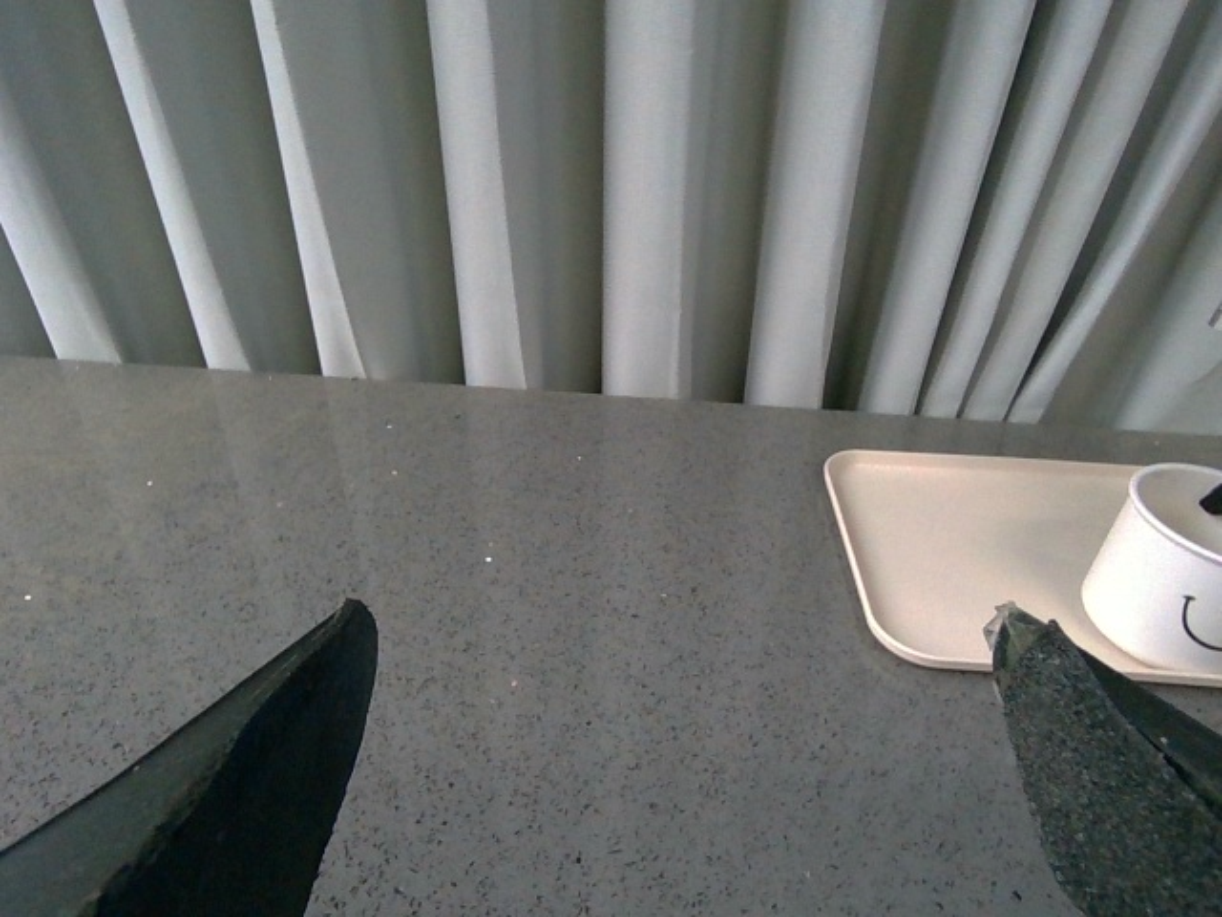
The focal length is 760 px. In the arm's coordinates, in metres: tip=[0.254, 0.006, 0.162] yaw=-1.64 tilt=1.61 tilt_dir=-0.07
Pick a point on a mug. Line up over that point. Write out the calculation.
Mug: pixel (1159, 575)
Going straight down, the gripper lands: below the picture
Gap right in the picture ≈ 0.289 m
Gap up in the picture ≈ 0.247 m
Picture right, in the arm's axes = (cos(yaw), sin(yaw)) = (cos(-1.64), sin(-1.64)) = (-0.069, -0.998)
Picture up, in the arm's axes = (-sin(yaw), cos(yaw)) = (0.998, -0.069)
Move = gap right × picture right + gap up × picture up = 0.289 × (-0.069, -0.998) + 0.247 × (0.998, -0.069) = (0.227, -0.305) m
New position = tip + move = (0.254, 0.006) + (0.227, -0.305) = (0.481, -0.299) m
Length of the move = √(0.227² + (-0.305)²) = 0.380 m
Lined up before the move (within 0.02 m)? 0.380 ≥ 0.02, so no
